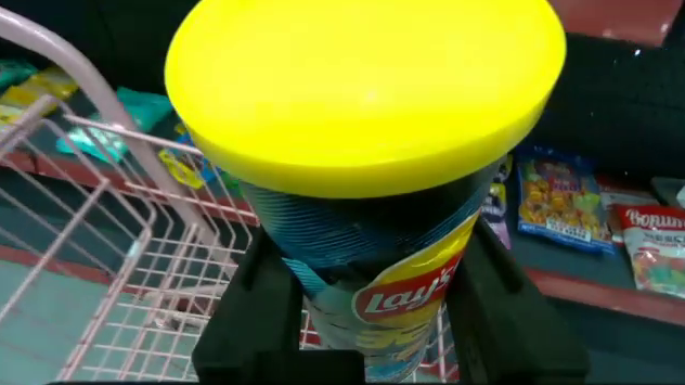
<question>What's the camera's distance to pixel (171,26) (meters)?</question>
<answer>From the viewpoint of this photo, pixel (171,26) is 0.665 m away.</answer>
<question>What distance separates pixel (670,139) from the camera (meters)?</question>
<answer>From the lens, pixel (670,139) is about 0.689 m away.</answer>
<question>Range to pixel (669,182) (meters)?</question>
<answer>The estimated depth of pixel (669,182) from the camera is 0.694 m.</answer>
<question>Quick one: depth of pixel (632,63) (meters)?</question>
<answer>The camera is separated from pixel (632,63) by 0.594 m.</answer>
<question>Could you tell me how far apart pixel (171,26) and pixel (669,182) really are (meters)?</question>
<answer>Pixel (171,26) and pixel (669,182) sit about 1.012 m from each other.</answer>
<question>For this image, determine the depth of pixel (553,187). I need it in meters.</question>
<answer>Relative to the camera, pixel (553,187) sits at a depth of 0.658 m.</answer>
